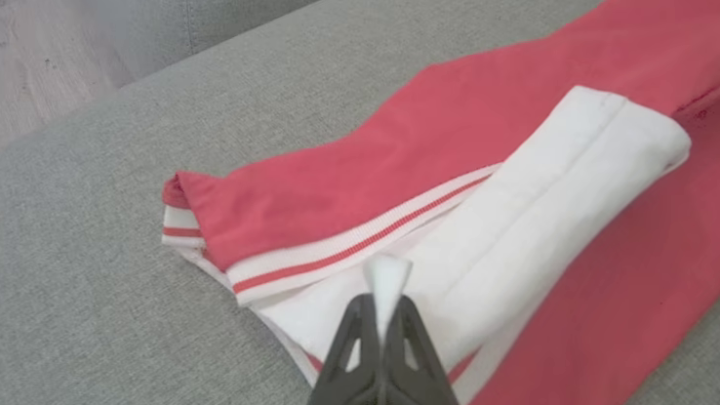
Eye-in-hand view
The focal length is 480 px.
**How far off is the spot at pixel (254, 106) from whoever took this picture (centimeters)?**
Roughly 26.7 cm from the viewpoint.

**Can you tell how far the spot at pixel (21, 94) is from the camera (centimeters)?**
I'd estimate 92.3 cm.

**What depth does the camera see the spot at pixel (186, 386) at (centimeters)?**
The spot at pixel (186, 386) sits about 16.6 cm away.

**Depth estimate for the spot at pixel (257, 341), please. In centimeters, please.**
Roughly 17.4 cm from the viewpoint.

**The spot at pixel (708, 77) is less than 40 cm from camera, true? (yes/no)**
yes

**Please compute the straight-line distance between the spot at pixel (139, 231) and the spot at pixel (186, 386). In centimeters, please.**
That's roughly 8.1 cm.

